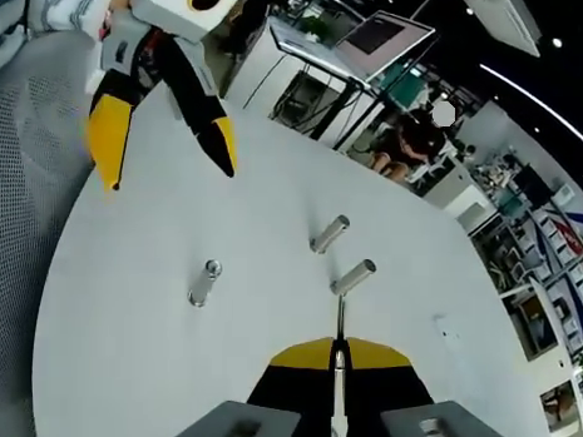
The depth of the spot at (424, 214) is 749mm.
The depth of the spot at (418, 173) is 2166mm.
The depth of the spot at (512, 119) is 3999mm.
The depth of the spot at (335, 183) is 537mm.
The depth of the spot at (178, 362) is 185mm.
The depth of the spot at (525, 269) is 3239mm.
